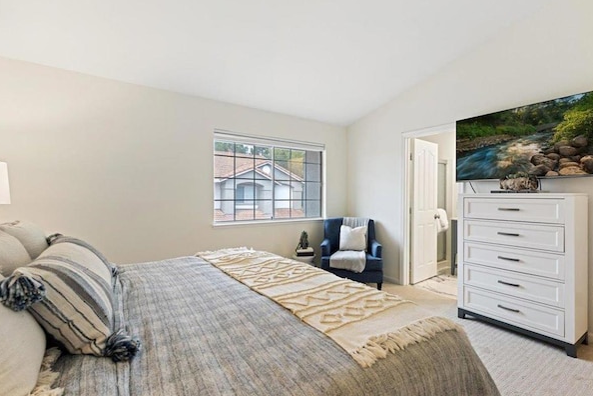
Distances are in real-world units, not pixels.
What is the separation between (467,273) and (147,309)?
281 centimetres

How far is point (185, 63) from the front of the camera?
9.20ft

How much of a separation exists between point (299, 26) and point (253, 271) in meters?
2.14

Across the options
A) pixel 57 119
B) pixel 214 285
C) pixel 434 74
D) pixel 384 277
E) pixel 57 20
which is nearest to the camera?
pixel 214 285

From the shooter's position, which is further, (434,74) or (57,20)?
(434,74)

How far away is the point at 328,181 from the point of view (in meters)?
4.52

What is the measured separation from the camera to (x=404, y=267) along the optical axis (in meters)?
3.91

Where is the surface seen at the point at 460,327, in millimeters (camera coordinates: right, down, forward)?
(693, 544, 1218)

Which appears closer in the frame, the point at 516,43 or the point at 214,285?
the point at 214,285

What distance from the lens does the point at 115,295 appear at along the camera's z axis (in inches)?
56.1

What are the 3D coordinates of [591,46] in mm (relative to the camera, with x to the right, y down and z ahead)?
(2458, -1262, 2365)

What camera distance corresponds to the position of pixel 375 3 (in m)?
2.40

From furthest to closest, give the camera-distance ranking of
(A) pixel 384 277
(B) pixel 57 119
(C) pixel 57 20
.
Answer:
(A) pixel 384 277 > (B) pixel 57 119 > (C) pixel 57 20

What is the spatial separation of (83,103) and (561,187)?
4.50 meters

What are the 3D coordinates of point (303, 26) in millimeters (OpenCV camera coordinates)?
(68, -1538, 2545)

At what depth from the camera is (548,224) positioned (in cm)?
229

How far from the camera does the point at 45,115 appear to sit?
260 centimetres

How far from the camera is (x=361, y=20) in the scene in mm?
2563

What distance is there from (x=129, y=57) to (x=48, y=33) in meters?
0.56

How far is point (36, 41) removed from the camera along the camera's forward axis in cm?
231

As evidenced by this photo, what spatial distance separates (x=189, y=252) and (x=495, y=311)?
317 cm

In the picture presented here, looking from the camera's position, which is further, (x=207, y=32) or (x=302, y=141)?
(x=302, y=141)

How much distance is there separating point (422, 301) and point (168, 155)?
3.37 m
